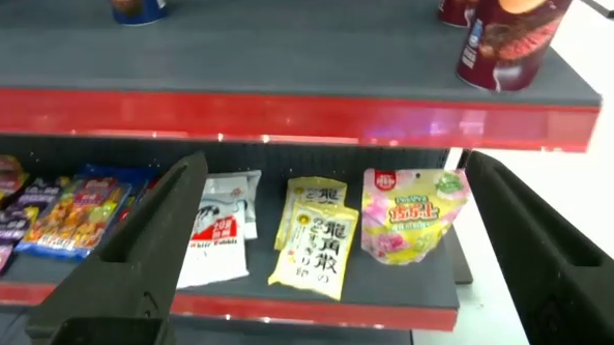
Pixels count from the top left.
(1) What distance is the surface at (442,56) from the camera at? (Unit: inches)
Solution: 13.6 in.
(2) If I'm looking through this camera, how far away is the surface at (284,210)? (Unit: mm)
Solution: 730 mm.
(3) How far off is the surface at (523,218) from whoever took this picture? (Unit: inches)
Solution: 3.6 in.
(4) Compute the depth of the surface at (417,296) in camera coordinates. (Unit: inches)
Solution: 23.7 in.
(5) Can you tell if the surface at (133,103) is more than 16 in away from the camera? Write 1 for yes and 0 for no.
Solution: 0
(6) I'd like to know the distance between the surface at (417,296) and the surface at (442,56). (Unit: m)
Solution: 0.430 m.
